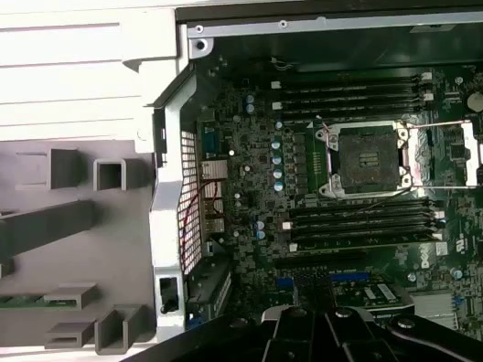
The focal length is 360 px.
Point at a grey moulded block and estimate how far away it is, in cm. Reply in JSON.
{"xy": [53, 169], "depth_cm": 33.6}
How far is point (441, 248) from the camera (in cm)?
36.4
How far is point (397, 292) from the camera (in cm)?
31.9
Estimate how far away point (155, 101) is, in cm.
21.7
